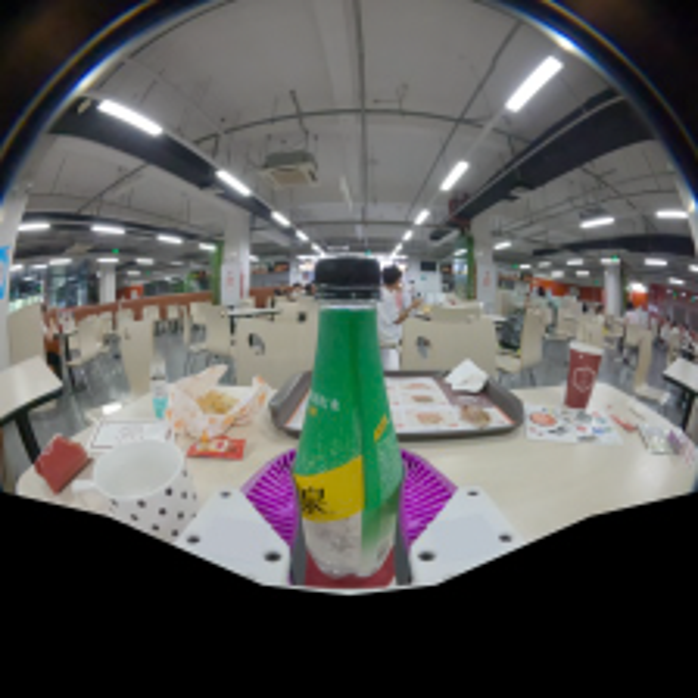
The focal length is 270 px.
1. The upright green bottle @ 347,437 is how far from the camera (cm)? Digits only.
9.5
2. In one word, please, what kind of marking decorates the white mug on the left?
Dots
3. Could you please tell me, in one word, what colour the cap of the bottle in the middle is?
Black
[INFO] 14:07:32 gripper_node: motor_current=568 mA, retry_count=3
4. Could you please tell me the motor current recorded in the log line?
568 mA
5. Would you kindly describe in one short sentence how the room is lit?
The room is lit by rows of bright white strip lights on the ceiling.
